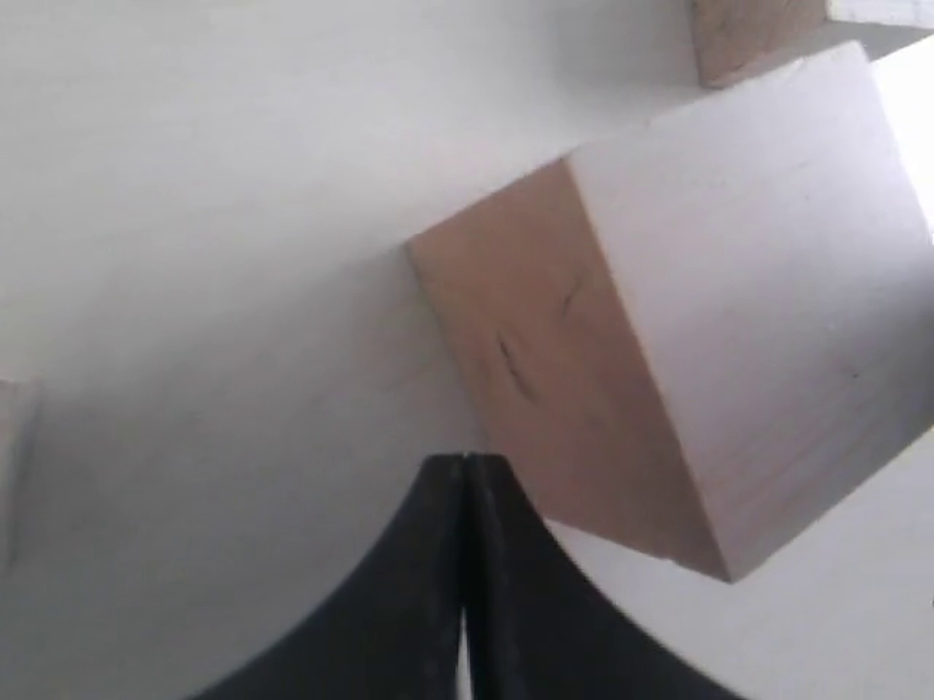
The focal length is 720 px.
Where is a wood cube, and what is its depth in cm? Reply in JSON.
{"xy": [686, 314], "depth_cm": 11.3}
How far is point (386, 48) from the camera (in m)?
0.195
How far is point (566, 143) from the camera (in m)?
0.215
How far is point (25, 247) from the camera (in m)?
0.156
